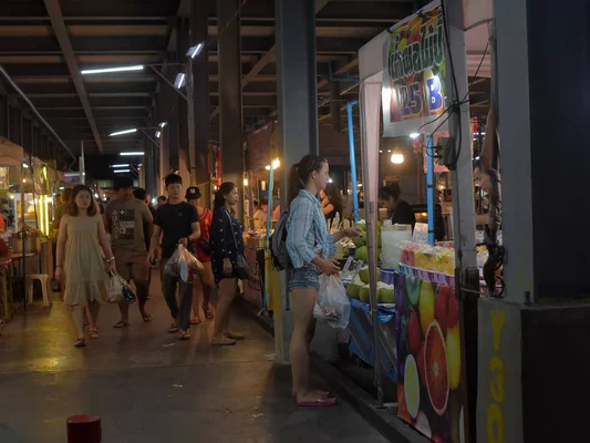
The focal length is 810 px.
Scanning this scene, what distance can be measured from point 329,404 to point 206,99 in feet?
45.2

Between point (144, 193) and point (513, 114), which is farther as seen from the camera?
point (144, 193)

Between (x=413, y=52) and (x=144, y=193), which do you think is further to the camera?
(x=144, y=193)

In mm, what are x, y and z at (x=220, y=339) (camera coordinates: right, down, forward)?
(-857, 1363, 9362)

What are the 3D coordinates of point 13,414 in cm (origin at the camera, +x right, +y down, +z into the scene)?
(-221, 152, 637)

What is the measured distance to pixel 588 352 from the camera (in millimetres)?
3585

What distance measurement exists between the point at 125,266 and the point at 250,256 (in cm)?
283

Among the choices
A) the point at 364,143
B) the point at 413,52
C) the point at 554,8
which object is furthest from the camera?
the point at 364,143

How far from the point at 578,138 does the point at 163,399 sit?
438 centimetres

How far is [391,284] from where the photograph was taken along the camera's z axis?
6.96 m

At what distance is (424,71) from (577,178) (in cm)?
173

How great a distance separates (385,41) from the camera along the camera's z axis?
5.71 m

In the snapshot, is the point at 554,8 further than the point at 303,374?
No

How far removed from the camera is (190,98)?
18.3m

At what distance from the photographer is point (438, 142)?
4622 millimetres

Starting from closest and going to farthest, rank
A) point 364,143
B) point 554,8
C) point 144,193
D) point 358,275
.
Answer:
point 554,8
point 364,143
point 358,275
point 144,193

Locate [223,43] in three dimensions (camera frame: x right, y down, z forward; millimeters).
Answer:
(-1503, -3711, 16911)

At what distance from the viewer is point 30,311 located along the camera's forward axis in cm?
1323

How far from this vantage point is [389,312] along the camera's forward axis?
626 centimetres

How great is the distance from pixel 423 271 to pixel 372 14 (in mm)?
16512

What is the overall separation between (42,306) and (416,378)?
10.1m

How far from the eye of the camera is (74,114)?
38.4m

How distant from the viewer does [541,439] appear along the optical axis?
3541 mm
